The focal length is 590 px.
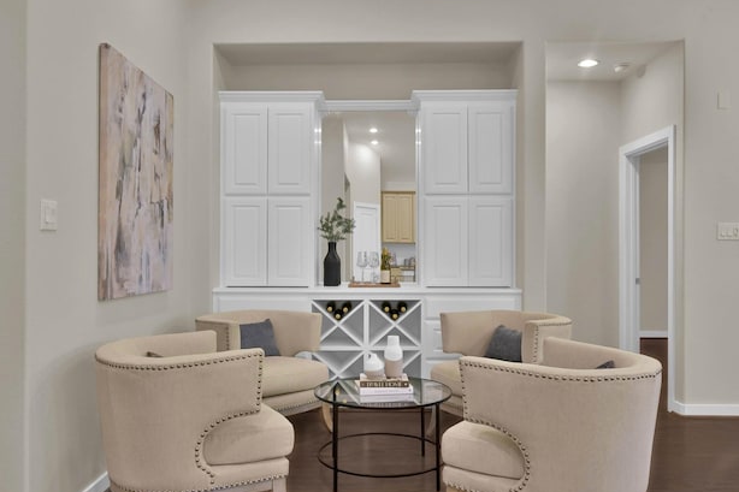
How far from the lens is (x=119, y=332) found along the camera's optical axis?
302 centimetres

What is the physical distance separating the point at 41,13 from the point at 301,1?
7.57 ft

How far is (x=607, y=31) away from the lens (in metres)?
4.28

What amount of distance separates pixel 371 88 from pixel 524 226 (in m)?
1.66

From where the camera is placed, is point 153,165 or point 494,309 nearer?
point 153,165

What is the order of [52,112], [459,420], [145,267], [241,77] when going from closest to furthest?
[52,112]
[145,267]
[459,420]
[241,77]

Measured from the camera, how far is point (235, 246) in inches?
174

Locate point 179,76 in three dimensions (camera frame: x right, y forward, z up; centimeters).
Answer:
(-130, 407, 117)

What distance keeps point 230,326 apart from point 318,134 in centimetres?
187

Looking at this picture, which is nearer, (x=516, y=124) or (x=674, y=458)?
(x=674, y=458)

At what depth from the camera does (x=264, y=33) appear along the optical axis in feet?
14.1

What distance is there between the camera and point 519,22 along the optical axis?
4.31m

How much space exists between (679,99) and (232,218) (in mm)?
3383

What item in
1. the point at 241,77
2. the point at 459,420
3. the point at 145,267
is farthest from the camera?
the point at 241,77

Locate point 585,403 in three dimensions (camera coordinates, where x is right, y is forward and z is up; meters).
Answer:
(0.72, 1.98, -0.52)

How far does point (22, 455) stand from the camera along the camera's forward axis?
2.22 metres

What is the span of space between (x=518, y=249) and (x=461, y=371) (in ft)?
7.62

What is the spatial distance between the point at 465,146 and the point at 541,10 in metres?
1.10

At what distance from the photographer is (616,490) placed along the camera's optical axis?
2.03m

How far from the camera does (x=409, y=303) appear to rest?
4405 millimetres

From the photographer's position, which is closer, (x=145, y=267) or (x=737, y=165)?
(x=145, y=267)

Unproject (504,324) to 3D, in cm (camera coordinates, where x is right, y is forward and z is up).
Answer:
(88, 389, -51)

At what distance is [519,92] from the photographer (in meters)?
4.38
